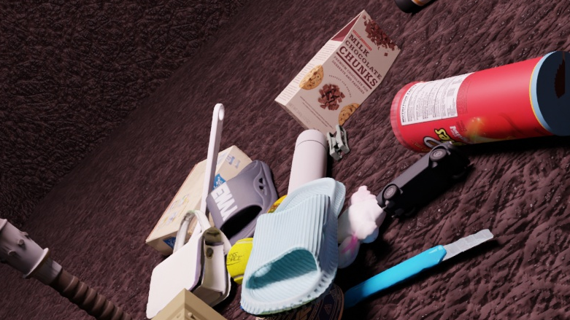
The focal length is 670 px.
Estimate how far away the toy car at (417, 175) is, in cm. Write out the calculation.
Edge pixels: (384, 211), (462, 151)
Physical span ≈ 11.0 cm
Apparent span = √((462 - 384)² + (211 - 151)²) = 98 px
Distance from the camera = focal length · physical span / apparent span = 670 · 11.0 / 98 = 75.2 cm
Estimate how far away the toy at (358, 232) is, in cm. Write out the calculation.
Edge pixels: (376, 199), (338, 267)
Physical span ≈ 9.3 cm
Apparent span = √((376 - 338)² + (267 - 199)²) = 78 px
Distance from the camera = focal length · physical span / apparent span = 670 · 9.3 / 78 = 79.9 cm
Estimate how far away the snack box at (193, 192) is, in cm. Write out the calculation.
Edge pixels: (237, 147), (150, 245)
Physical span ≈ 25.4 cm
Apparent span = √((237 - 150)² + (245 - 147)²) = 131 px
Distance from the camera = focal length · physical span / apparent span = 670 · 25.4 / 131 = 129.9 cm
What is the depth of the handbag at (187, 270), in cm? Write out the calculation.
Edge pixels: (200, 210), (148, 318)
Physical span ≈ 18.3 cm
Apparent span = √((200 - 148)² + (318 - 210)²) = 120 px
Distance from the camera = focal length · physical span / apparent span = 670 · 18.3 / 120 = 102.2 cm
